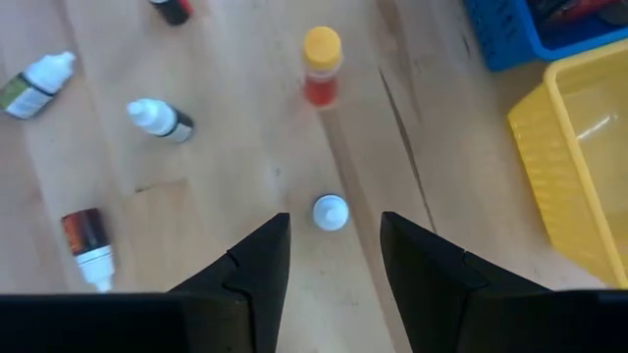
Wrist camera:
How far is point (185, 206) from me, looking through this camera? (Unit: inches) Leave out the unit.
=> 7.7
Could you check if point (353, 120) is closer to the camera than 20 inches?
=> yes
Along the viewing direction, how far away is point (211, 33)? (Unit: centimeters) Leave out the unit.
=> 19.9
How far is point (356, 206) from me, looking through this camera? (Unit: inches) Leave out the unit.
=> 7.6
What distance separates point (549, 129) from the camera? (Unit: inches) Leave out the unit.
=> 5.8
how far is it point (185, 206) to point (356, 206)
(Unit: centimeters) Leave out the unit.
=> 10.3
